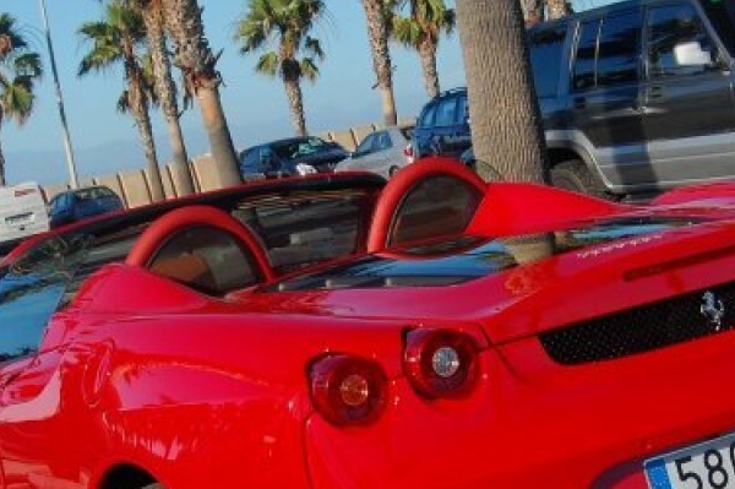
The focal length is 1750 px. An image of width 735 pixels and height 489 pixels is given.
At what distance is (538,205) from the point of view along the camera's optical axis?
16.9 feet

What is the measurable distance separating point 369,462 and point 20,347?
1755mm

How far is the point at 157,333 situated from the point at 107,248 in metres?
1.14

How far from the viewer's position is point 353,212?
529cm

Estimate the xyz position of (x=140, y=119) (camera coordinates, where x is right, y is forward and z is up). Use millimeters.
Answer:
(-8348, 64883, 4583)

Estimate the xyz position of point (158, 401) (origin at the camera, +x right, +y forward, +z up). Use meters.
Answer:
(-0.44, 3.72, -0.33)

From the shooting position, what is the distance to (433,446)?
10.9 ft

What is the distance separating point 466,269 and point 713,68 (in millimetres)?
10100

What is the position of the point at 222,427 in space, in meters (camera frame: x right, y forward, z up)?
(-0.29, 3.51, -0.37)

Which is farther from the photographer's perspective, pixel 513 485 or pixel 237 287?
pixel 237 287

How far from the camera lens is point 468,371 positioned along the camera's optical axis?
3.42m

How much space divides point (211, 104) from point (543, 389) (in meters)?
27.2

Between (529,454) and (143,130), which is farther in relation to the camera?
(143,130)

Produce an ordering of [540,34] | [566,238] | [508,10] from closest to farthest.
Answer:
[566,238] → [508,10] → [540,34]

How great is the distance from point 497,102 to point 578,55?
8.76ft

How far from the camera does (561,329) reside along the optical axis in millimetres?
3556

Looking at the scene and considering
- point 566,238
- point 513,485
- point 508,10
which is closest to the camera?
point 513,485

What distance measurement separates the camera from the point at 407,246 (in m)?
4.98

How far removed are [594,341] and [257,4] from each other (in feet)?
185

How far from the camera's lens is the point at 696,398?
3540mm

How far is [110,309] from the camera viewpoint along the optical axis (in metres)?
4.25

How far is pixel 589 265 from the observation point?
148 inches
